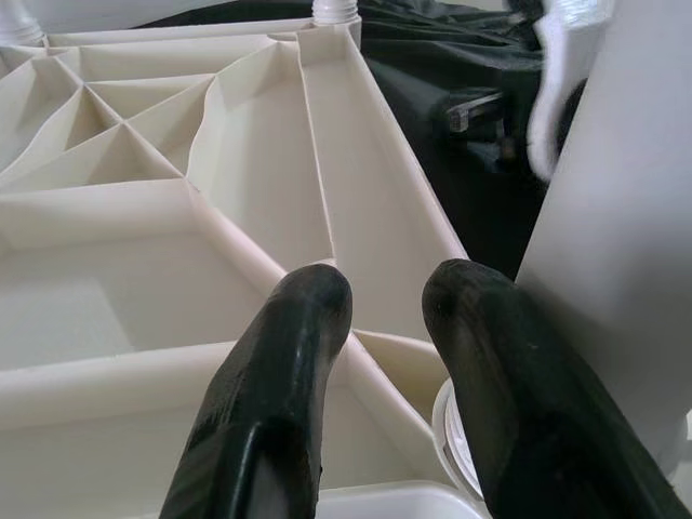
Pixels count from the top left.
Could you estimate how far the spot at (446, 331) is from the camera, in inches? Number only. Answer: 3.4
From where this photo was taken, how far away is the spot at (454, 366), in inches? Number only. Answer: 3.2
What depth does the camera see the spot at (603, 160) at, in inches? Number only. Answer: 2.6
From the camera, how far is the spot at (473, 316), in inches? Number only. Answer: 3.0
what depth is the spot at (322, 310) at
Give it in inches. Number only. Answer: 3.1
